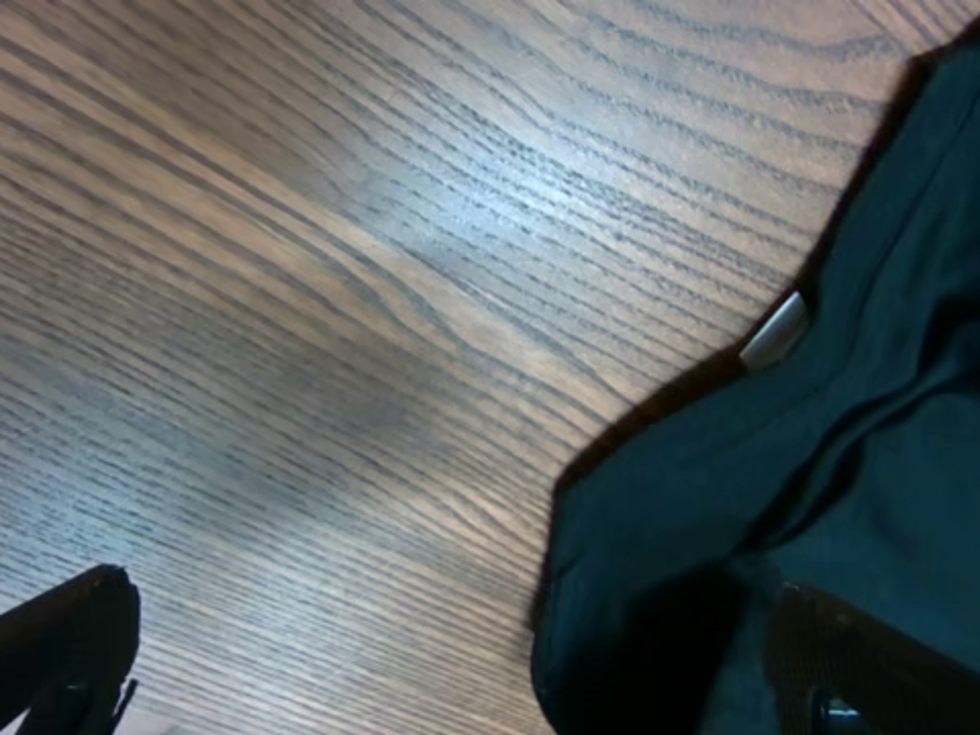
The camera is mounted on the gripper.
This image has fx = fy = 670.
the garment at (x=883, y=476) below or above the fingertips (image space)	above
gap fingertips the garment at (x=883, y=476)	7.7 in
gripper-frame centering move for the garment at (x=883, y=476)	right by 5.7 in, down by 2.3 in
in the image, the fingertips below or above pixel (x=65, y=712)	above
